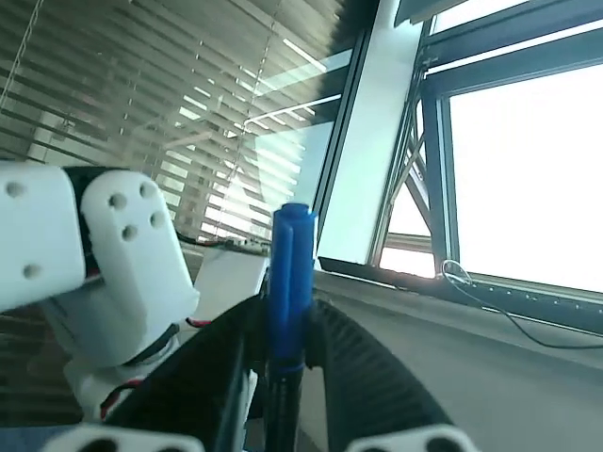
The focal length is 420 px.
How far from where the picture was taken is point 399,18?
0.720 m

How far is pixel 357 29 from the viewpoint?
30.07 inches

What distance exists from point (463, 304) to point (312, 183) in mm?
338

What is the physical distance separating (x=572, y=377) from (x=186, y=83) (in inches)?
23.89

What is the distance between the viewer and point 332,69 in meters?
0.742

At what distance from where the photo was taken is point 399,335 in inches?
22.68

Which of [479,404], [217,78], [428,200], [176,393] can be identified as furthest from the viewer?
[428,200]

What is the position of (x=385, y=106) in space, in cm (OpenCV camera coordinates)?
(13.0, -21.5, 76.5)

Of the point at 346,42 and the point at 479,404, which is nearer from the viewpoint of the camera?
the point at 479,404

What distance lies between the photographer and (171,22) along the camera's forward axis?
2.002 ft

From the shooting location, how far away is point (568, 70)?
25.41 inches

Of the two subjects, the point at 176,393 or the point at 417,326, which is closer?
the point at 176,393

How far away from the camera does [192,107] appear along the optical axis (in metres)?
0.637

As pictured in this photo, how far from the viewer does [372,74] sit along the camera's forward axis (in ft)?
2.449

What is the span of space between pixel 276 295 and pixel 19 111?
0.552 m

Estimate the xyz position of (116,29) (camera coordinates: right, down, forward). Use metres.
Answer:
(-0.265, -0.265, 0.573)

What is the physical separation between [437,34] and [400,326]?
20.67 inches

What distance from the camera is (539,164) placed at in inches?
26.52

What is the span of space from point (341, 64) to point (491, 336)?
51.7 centimetres

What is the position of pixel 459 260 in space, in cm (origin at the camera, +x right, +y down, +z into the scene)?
(26.0, 6.1, 75.8)

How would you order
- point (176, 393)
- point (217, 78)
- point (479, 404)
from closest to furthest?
point (176, 393) → point (479, 404) → point (217, 78)

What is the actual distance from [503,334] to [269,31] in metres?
0.556

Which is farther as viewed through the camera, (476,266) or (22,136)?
(476,266)
